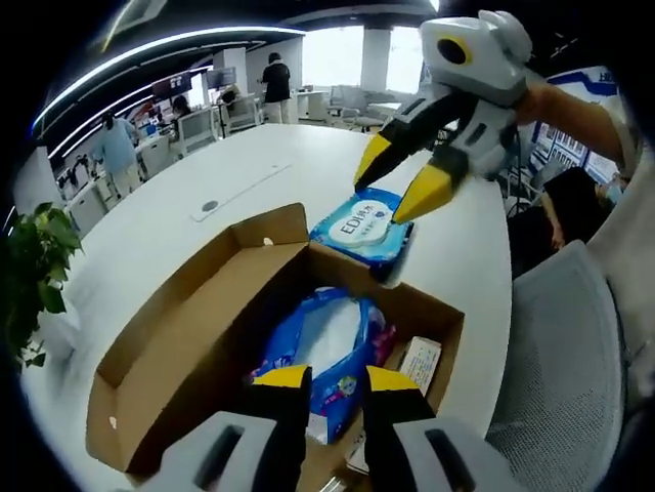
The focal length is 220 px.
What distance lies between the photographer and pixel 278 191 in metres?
0.429

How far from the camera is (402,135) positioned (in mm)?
139

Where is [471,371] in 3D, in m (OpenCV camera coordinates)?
(0.156, 0.122, 0.195)

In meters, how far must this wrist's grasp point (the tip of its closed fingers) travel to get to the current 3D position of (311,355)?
0.052

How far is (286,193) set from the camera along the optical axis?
1.389ft

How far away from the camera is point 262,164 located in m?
0.537

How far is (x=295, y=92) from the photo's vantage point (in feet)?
9.880

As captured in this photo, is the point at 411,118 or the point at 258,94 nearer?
the point at 411,118

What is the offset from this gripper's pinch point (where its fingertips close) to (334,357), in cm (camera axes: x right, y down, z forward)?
(0.0, 2.2, 3.9)

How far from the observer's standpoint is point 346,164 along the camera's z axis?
0.525 meters

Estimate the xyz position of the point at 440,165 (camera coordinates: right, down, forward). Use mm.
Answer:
(67, -66, 118)

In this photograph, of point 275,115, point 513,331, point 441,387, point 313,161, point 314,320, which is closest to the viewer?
point 441,387

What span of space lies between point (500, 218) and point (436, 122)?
0.427 meters

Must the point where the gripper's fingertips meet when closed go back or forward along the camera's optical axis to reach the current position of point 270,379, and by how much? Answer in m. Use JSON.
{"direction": "back", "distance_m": 0.042}

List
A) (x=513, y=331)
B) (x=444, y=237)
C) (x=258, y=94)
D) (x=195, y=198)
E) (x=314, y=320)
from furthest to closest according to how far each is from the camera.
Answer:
(x=258, y=94) > (x=195, y=198) > (x=444, y=237) > (x=513, y=331) > (x=314, y=320)

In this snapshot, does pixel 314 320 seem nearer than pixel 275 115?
Yes

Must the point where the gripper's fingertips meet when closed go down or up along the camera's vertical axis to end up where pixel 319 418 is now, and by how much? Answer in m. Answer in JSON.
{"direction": "down", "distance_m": 0.073}

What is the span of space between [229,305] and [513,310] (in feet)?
1.275

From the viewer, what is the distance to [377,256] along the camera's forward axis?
10.06 inches

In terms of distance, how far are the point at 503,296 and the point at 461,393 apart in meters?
0.175

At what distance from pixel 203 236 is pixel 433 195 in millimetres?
375

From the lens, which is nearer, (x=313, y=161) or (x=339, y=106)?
(x=313, y=161)

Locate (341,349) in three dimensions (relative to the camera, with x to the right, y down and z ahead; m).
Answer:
(0.003, 0.066, 0.167)

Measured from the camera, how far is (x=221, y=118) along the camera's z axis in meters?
2.096

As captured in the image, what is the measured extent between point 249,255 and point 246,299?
10.7cm

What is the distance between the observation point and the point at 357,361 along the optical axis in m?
0.157

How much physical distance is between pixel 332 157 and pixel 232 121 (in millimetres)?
2814
